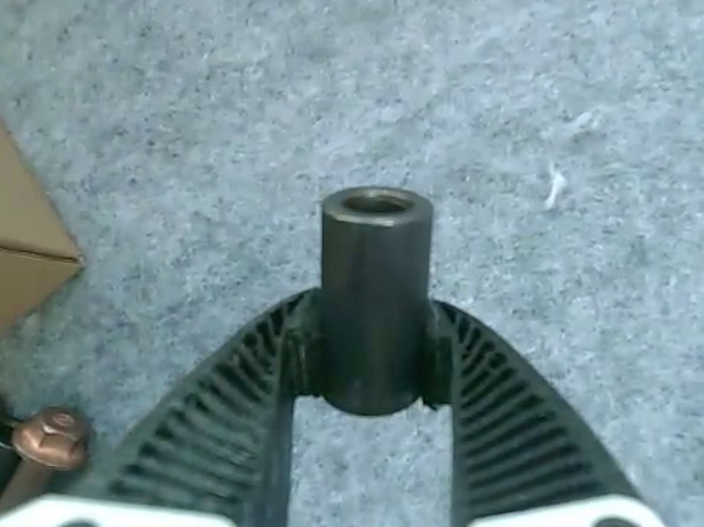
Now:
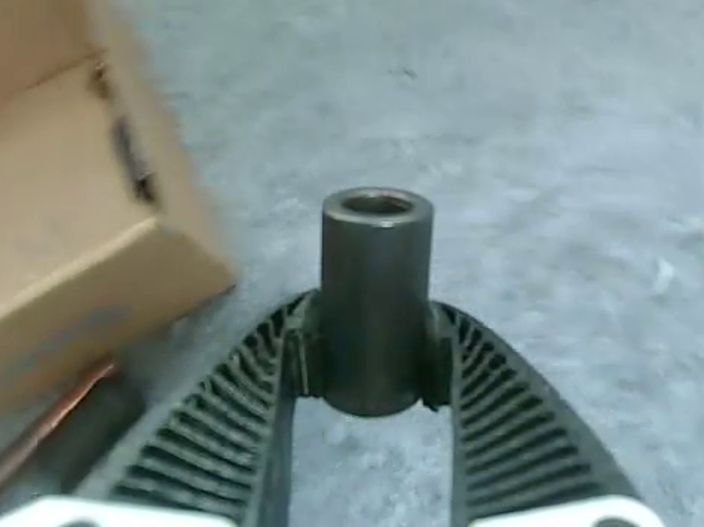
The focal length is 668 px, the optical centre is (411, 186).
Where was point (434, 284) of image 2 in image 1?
[311, 234]
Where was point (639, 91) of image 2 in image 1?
out of view
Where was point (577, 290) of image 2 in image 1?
[470, 219]
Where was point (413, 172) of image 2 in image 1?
[269, 101]
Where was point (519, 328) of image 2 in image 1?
hidden
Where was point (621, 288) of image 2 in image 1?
[519, 210]
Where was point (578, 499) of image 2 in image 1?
on the gripper
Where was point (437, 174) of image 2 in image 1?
[297, 99]
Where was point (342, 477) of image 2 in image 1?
hidden
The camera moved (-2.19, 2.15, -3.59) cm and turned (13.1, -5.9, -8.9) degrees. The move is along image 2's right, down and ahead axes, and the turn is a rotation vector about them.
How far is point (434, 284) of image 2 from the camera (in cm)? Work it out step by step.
Same point in image 1: (311, 234)
Lens distortion: small
Without the rotation = (311, 234) rotated by (-13.1, 5.9, 8.9) degrees = (359, 379)
Disparity in y = 379 - 284 = 95 px
Pixels from centre = 379 - 186 = 193 px
Depth = (focal length * move down - pixels from centre * move ahead) / disparity = (668 * 2.15 - 193 * (-3.59)) / 95 = (1436.2 - (-692.87)) / 95 = 2129.07 / 95 = 22.4 cm
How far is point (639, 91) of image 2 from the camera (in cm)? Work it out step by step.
Same point in image 1: out of view, so can't triangulate
Depth ≈ 23.7 cm
